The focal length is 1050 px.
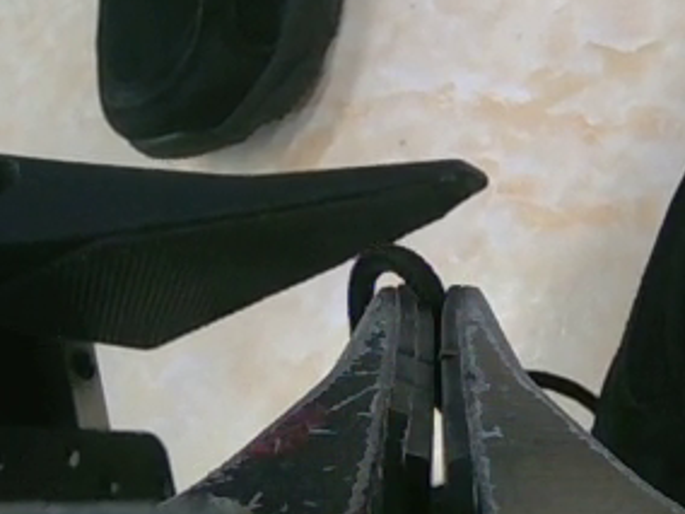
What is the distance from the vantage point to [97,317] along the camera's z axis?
0.175m

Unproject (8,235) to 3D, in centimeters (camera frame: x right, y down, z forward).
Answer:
(-4.6, -0.3, 15.2)

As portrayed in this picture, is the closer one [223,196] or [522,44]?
[223,196]

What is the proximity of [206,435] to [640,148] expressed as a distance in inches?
7.70

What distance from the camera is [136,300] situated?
0.569 feet

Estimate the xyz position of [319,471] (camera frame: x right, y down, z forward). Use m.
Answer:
(-0.001, 0.017, 0.084)

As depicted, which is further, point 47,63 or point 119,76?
point 47,63

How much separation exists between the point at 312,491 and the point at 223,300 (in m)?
0.106

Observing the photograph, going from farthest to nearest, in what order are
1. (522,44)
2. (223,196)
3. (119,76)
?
(119,76) > (522,44) > (223,196)

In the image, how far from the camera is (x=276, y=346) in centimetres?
40.3

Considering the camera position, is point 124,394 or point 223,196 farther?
point 124,394

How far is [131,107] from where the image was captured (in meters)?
0.393

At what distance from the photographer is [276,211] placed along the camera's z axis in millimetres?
162

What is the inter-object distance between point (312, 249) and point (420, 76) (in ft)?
0.774

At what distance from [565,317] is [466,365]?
240mm

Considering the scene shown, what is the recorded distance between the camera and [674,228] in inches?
9.30

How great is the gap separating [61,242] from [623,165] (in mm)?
231

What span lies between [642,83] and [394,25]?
0.110 metres

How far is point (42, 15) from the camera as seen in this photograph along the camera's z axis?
53.5 centimetres

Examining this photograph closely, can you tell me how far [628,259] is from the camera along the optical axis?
0.332 meters

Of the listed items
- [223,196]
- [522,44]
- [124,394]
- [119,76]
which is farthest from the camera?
[124,394]

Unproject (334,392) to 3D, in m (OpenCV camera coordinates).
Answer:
(0.000, 0.013, 0.103)

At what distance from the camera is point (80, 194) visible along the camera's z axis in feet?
0.516
